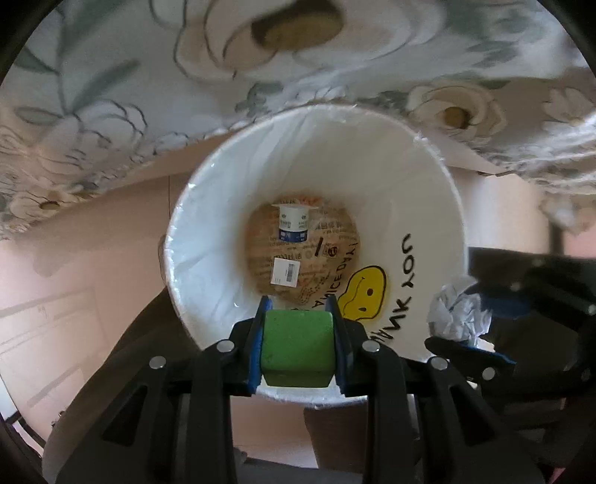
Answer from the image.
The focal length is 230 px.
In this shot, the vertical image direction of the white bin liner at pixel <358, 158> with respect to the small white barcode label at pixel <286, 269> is up.
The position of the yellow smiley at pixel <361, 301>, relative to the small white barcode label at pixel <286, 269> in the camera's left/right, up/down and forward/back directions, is 11 centimeters to the right, 4 centimeters down and 7 centimeters back.
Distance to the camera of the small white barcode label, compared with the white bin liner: farther.
